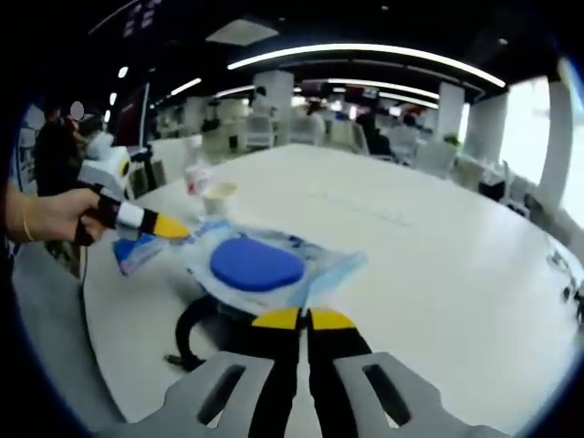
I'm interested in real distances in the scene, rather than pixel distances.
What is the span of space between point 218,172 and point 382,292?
25.99 inches

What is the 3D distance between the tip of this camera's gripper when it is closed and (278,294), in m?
0.034

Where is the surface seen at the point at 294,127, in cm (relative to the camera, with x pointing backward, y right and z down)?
(-270.3, -10.5, -145.4)

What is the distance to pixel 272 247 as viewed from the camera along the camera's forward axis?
193 mm

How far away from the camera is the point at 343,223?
391mm

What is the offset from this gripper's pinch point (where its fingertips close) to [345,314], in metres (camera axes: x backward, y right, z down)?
(-0.089, 0.043, 0.058)

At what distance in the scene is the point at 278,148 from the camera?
1008mm

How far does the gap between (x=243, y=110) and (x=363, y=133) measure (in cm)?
432.4

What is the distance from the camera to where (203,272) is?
171 mm

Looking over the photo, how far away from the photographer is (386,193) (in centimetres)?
53.1

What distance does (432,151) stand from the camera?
178.0cm

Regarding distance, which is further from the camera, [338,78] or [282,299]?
[338,78]

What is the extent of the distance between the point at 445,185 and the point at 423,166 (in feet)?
5.564

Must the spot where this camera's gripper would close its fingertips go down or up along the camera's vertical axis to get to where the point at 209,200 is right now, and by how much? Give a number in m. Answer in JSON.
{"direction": "up", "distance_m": 0.093}

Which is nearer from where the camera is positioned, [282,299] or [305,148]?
[282,299]

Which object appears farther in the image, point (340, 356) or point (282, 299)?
point (282, 299)

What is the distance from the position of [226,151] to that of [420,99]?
531.6cm

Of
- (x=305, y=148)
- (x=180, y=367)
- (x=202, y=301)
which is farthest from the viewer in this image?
(x=305, y=148)

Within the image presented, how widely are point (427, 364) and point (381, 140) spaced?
206.2cm

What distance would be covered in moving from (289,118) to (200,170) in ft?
9.085

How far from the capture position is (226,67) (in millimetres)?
3793

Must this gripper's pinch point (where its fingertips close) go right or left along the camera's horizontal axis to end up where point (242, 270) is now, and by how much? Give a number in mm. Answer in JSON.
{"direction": "left", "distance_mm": 64}

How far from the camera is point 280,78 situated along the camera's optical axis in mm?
4228

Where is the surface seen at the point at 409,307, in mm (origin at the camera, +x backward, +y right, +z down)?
(-218, 148, 116)

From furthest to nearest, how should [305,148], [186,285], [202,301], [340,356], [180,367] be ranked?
1. [305,148]
2. [186,285]
3. [202,301]
4. [180,367]
5. [340,356]

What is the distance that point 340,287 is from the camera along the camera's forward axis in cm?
25.2

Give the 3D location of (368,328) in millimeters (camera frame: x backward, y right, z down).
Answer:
(-198, 80, 126)
